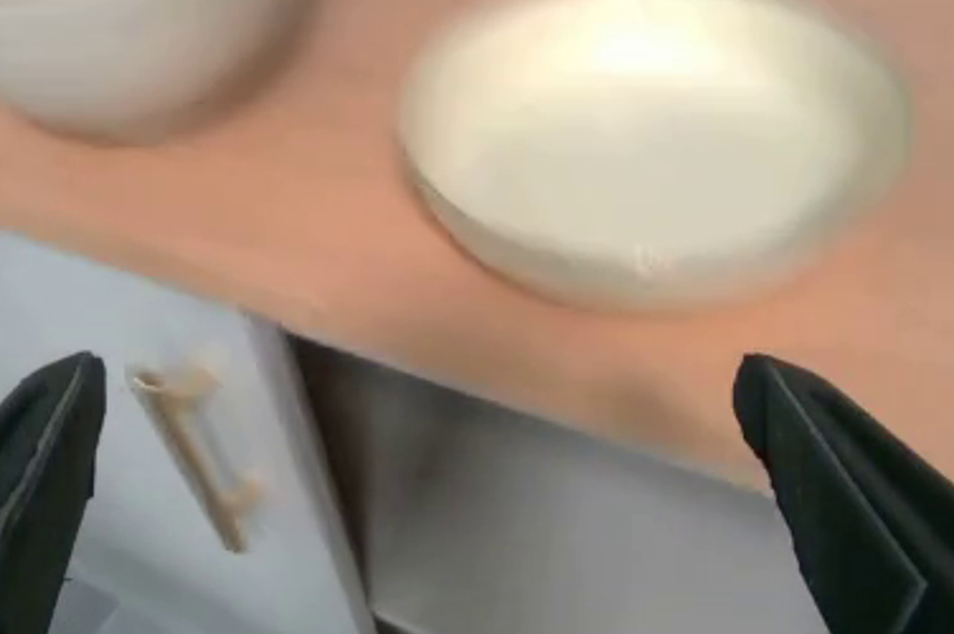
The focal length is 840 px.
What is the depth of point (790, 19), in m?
0.27
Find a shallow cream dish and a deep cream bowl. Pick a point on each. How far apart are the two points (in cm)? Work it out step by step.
Shallow cream dish: pixel (648, 117), depth ≈ 28.1 cm
Deep cream bowl: pixel (87, 16), depth ≈ 25.4 cm
Difference across the image ≈ 18.2 cm
Depth difference = 28.1 - 25.4 = 2.7 cm
Straight-line distance = sqrt(difference across the image^2 + depth difference^2) = sqrt(18.2^2 + 2.7^2) = 18.4 cm
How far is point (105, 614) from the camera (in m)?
1.04
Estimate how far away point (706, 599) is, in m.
0.53
